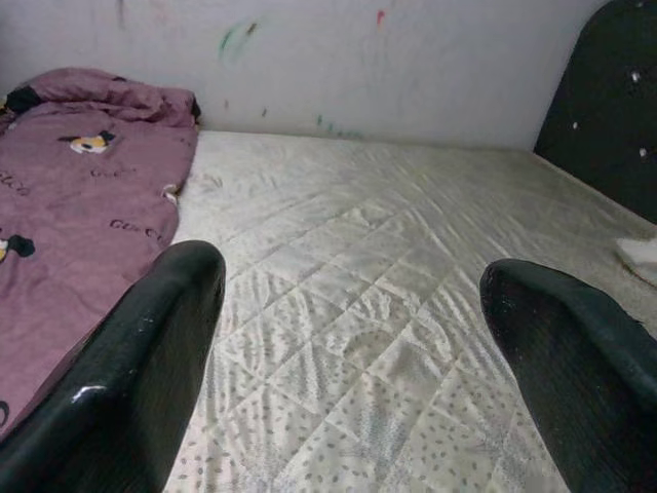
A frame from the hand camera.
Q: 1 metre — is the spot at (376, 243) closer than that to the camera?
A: Yes.
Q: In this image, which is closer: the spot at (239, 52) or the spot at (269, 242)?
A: The spot at (269, 242).
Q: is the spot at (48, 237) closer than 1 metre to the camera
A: Yes.
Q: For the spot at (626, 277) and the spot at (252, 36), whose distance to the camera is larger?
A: The spot at (252, 36).
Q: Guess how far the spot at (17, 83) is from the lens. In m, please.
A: 1.151 metres.
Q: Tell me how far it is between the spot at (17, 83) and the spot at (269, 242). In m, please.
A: 0.929 metres.
